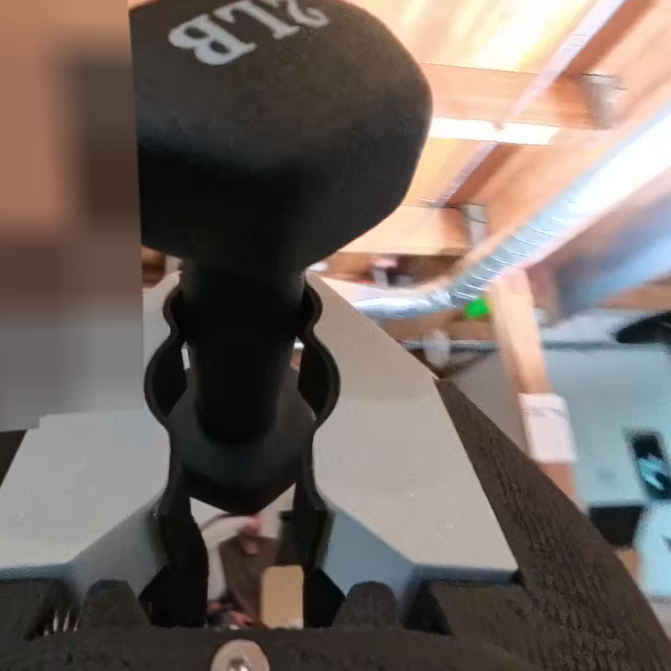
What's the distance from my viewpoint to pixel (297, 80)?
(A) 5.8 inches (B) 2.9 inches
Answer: (B) 2.9 inches
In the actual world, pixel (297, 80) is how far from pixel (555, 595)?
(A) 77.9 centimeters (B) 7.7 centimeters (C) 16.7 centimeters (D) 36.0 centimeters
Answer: (B) 7.7 centimeters
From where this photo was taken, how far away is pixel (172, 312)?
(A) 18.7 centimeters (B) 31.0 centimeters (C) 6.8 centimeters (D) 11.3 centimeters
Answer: (D) 11.3 centimeters
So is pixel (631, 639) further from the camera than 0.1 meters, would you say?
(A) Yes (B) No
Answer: (B) No
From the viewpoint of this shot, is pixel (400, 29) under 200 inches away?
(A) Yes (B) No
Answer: (A) Yes
